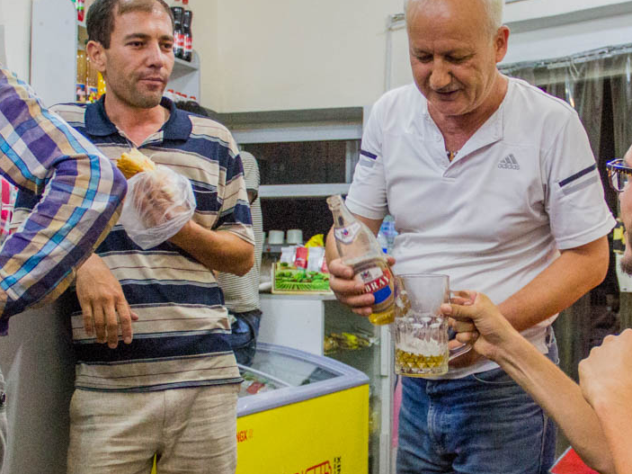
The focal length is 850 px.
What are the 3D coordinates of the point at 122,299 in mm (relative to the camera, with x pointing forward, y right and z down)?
(1757, -398, 130)

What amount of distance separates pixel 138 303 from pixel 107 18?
2.41 ft

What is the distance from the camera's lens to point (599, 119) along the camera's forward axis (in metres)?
4.66

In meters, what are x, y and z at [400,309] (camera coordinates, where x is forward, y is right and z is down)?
(1.41, 0.14, 0.12)

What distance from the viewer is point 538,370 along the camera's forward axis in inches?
47.1

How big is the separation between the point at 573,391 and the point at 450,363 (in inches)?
16.2

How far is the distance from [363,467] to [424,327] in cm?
209

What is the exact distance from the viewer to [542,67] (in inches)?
190

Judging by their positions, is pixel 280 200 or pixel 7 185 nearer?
pixel 7 185

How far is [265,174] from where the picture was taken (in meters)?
5.42

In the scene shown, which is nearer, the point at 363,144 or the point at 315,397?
the point at 363,144

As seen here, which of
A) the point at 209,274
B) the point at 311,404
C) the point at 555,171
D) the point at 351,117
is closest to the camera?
the point at 555,171

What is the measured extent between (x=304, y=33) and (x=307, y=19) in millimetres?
93

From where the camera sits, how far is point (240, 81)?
5500mm

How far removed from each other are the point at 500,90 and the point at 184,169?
728 millimetres

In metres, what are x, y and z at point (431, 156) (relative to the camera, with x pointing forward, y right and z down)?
(1.73, 0.24, -0.16)

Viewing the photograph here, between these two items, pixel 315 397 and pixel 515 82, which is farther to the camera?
pixel 315 397

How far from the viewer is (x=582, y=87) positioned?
473cm

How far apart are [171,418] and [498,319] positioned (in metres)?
0.88

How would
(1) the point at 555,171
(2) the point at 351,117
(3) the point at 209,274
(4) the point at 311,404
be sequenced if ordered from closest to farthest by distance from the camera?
(1) the point at 555,171
(3) the point at 209,274
(4) the point at 311,404
(2) the point at 351,117

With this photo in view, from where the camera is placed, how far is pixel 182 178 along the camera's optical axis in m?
1.82

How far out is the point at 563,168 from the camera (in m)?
1.64

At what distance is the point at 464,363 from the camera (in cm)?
156
